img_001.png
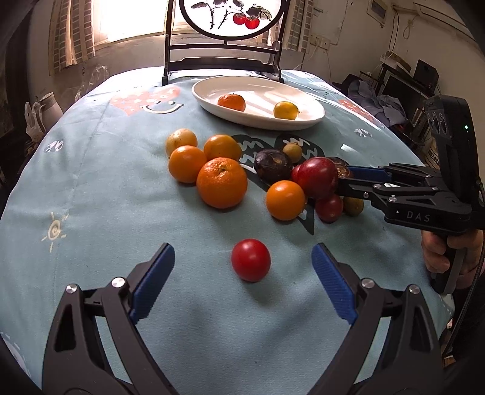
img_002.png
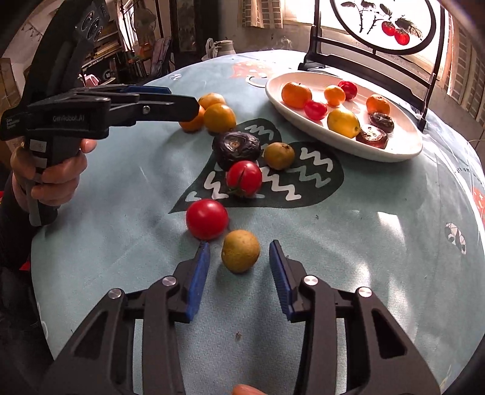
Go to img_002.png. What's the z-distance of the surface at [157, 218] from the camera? I'd estimate 15.1 cm.
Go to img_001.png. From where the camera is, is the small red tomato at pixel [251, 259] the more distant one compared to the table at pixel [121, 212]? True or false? False.
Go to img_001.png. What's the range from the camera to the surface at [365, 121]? 39.5 cm from the camera.
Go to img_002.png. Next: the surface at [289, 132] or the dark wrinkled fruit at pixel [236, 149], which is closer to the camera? The dark wrinkled fruit at pixel [236, 149] is in front.
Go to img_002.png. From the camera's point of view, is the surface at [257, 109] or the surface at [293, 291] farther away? The more distant is the surface at [257, 109].
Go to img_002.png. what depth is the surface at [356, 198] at Maybe 14.9 cm.
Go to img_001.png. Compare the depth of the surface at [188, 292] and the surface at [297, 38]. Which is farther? The surface at [297, 38], by depth.
